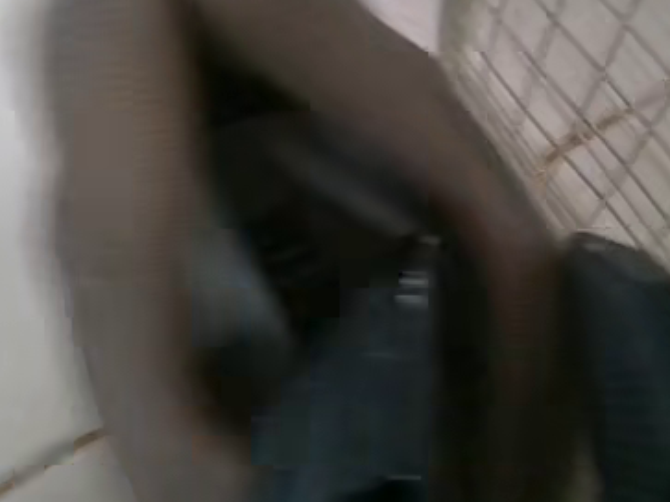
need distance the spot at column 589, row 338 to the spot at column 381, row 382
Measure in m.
0.027
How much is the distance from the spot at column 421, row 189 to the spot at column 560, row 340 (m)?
0.028
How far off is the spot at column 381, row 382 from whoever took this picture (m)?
0.072
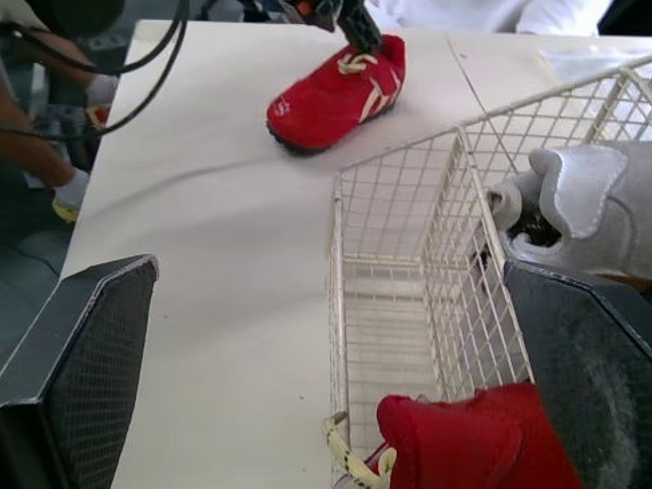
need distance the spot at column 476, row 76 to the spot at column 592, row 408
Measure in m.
0.559
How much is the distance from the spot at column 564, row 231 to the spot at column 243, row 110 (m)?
0.370
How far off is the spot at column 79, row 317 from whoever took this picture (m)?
0.067
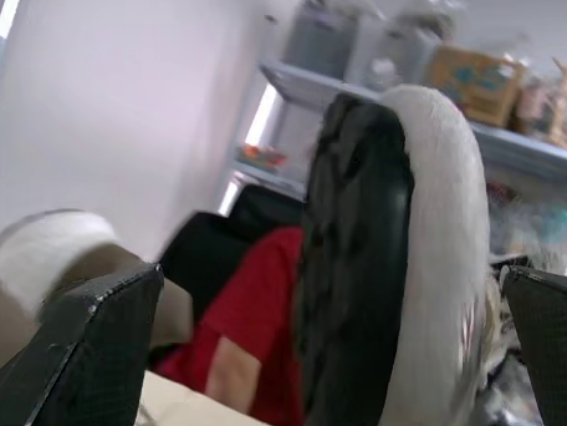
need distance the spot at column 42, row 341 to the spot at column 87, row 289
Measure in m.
0.015
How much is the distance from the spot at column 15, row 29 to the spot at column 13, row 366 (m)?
1.071
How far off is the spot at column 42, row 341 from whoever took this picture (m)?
0.066
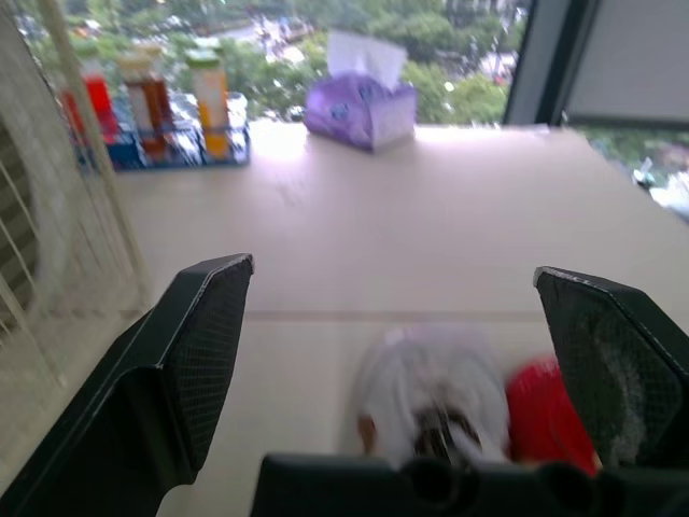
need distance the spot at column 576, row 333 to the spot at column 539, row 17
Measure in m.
1.107
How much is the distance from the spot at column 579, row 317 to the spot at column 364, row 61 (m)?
0.599
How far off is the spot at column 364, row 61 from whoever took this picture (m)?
0.603
